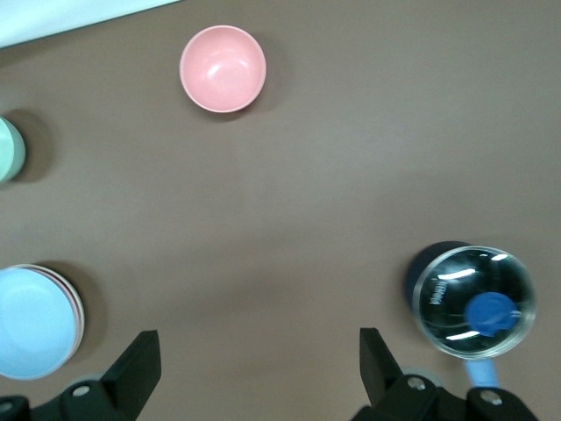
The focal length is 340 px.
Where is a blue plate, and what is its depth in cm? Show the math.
Pixel: (31, 321)
Edges: (42, 267), (42, 376)
Apparent size = 376 - 267 = 109 px
Actual size ≈ 19.8 cm
Depth = focal length * actual size / apparent size = 340 * 19.8 / 109 = 61.8 cm
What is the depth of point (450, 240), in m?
0.577
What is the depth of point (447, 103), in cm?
56.1
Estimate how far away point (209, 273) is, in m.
0.609
